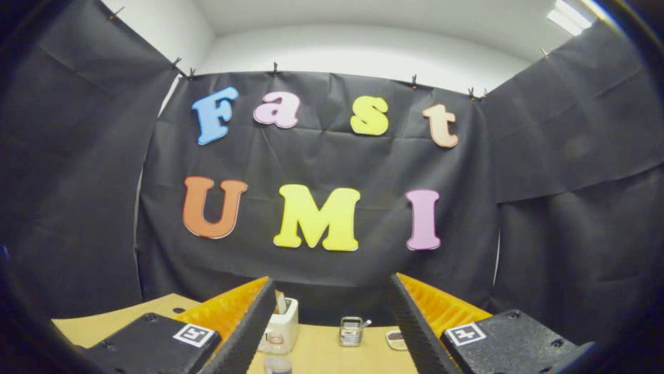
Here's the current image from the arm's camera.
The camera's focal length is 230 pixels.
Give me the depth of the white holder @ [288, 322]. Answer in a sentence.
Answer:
The distance from the camera to the white holder @ [288, 322] is 54.3 cm.
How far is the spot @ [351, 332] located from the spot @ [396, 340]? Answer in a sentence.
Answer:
Between the spot @ [351, 332] and the spot @ [396, 340], the distance is 15.2 cm.
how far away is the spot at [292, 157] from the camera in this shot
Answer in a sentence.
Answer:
The spot at [292, 157] lies at roughly 106.3 cm from the camera.
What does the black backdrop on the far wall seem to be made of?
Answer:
It seems to be made of fabric, as it hangs with visible creases and folds.
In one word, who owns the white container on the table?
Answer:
Unknown
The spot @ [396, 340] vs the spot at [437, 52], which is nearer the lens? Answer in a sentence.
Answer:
In the depth comparison of the spot @ [396, 340] and the spot at [437, 52], the closer one is the spot @ [396, 340].
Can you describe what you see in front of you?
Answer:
I see my two gripper fingers, black and orange, over a light wood-coloured table with a few small items on it, including a white container. Behind the table, a dark backdrop displays large colourful letters spelling "Fast UMI". White walls and a ceiling light are visible above it.
